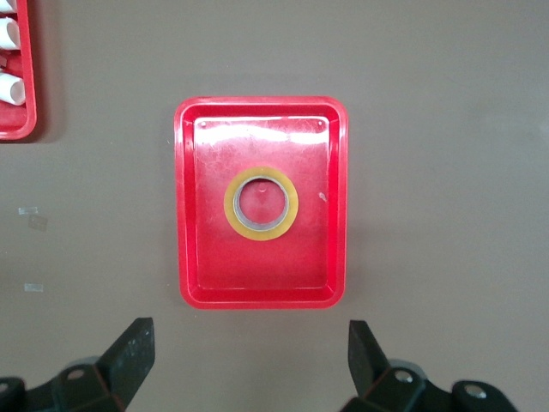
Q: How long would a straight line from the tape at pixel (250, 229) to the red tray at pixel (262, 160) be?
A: The segment joining the tape at pixel (250, 229) and the red tray at pixel (262, 160) has a length of 11.5 cm.
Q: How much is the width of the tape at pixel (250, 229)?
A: For the tape at pixel (250, 229), the width is 11.0 cm.
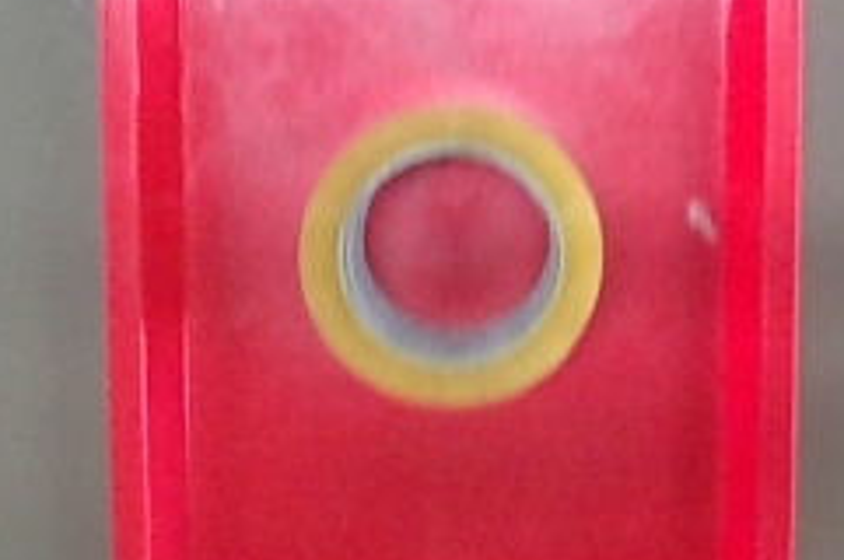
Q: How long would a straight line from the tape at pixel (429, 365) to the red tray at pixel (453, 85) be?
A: The segment joining the tape at pixel (429, 365) and the red tray at pixel (453, 85) has a length of 11.2 cm.
